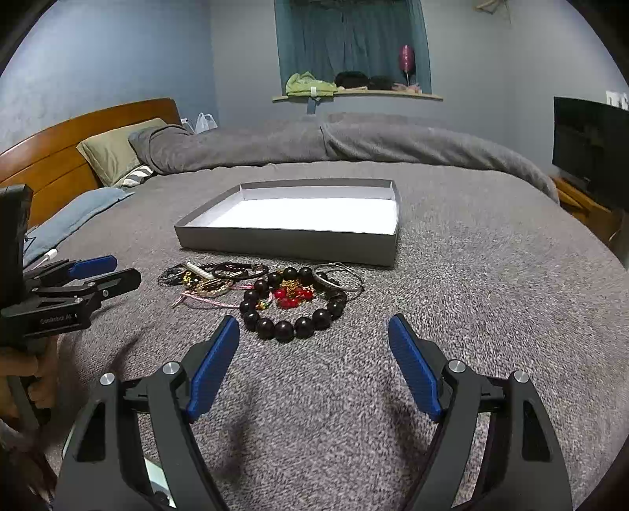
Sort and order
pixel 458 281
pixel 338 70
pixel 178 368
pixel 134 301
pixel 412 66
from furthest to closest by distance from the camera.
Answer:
pixel 338 70 > pixel 412 66 > pixel 134 301 > pixel 458 281 > pixel 178 368

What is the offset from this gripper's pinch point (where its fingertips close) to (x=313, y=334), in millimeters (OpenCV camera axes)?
(0, 20, 44)

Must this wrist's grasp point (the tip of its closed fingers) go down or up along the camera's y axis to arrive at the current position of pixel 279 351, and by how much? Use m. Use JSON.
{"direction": "down", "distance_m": 0.029}

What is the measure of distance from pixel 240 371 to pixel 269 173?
611 mm

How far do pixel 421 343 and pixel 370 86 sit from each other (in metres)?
2.51

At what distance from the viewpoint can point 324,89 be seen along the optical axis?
6.038 ft

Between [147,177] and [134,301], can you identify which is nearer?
[134,301]

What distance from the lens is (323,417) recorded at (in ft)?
0.39

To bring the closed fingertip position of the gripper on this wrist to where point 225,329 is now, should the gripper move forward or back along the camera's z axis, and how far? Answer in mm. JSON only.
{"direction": "back", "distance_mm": 36}

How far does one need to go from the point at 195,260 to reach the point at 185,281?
0.05 metres

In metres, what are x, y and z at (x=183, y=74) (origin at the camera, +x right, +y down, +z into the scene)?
(-1.175, -1.687, 1.508)

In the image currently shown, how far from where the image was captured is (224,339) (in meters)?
0.09

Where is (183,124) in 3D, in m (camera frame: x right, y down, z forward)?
(-1.099, -1.145, 1.633)

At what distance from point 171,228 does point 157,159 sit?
35.22 inches

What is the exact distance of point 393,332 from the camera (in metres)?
0.11

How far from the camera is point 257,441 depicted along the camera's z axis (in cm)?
10.7

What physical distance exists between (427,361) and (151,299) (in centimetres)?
26.8

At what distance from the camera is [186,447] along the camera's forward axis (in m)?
0.04

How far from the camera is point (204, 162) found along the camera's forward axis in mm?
892

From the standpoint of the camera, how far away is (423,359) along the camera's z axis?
0.07 m

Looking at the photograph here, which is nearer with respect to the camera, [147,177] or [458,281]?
[458,281]

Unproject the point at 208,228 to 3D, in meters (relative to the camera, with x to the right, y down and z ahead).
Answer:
(-0.126, -0.035, 0.277)

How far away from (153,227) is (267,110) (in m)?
2.17

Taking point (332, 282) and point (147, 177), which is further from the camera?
point (147, 177)

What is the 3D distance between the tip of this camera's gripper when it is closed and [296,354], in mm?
42

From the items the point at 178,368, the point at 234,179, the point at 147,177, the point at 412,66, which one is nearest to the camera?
the point at 178,368

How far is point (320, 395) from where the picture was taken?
129 mm
